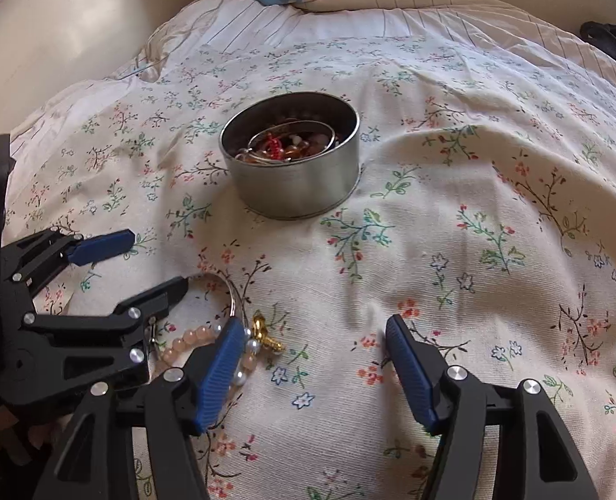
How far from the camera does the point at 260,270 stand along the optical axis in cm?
15.3

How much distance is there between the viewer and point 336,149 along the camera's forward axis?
149mm

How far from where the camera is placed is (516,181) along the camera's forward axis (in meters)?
0.139

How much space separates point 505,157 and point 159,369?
25.6cm

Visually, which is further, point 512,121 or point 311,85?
point 311,85

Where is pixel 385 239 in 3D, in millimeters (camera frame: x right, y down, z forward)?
(44, -6, 149)

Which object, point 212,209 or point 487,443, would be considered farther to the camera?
point 212,209

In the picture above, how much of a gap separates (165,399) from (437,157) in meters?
0.207

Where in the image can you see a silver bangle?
[237, 297]

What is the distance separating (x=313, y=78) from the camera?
0.275 m

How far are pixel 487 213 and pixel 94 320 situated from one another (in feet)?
0.723

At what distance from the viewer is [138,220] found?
0.655 ft

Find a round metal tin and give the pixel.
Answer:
(293, 157)

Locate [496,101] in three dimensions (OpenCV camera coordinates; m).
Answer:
(0.170, -0.137, 0.173)

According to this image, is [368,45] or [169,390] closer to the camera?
[169,390]

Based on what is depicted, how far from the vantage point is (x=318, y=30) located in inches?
19.13

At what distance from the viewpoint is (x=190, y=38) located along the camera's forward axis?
47.9cm

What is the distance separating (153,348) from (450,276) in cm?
17.4

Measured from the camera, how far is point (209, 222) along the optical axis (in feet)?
0.621
